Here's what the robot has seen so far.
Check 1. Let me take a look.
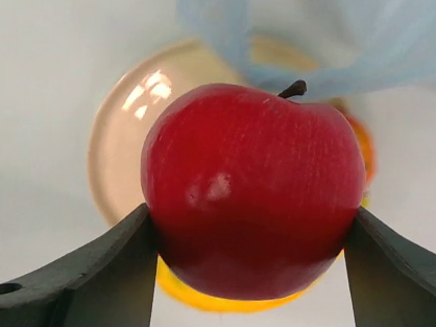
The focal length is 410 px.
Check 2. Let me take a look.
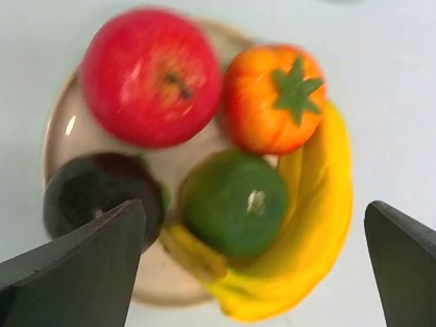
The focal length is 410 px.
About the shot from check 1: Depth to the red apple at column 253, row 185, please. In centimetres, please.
The depth is 11 cm.
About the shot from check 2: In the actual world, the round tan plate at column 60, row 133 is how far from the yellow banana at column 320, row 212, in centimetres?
About 17 cm apart.
